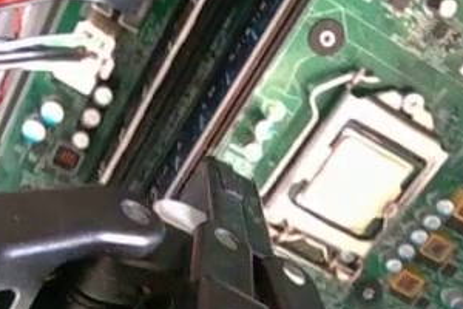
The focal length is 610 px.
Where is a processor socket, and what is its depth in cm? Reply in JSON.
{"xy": [354, 172], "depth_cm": 22.1}
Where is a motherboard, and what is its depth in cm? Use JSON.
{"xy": [429, 56], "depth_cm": 20.6}
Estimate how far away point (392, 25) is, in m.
0.201
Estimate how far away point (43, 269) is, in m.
0.101
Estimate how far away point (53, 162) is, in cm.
22.0
